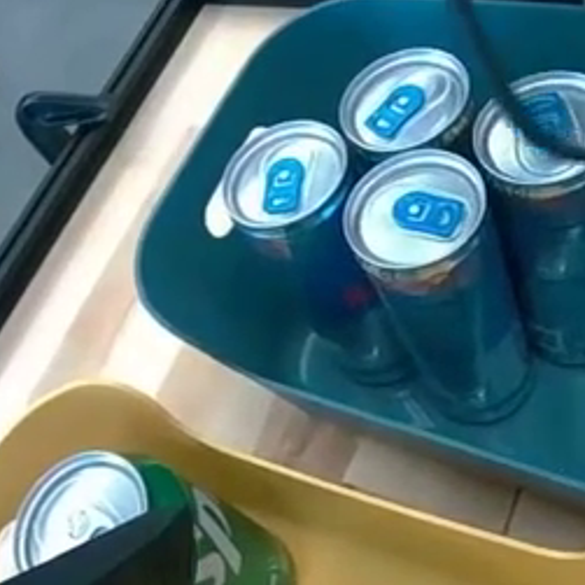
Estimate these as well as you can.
If this image were projected onto a thin screen and watched from behind the screen, would the silver-blue can near [416, 222] appear to the left or right of the blue can near [287, 178]? Left
Which side of the blue can near [287, 178] would I tap, left or right as seen in the image, to move it farther from the silver-blue can near [416, 222]? Right
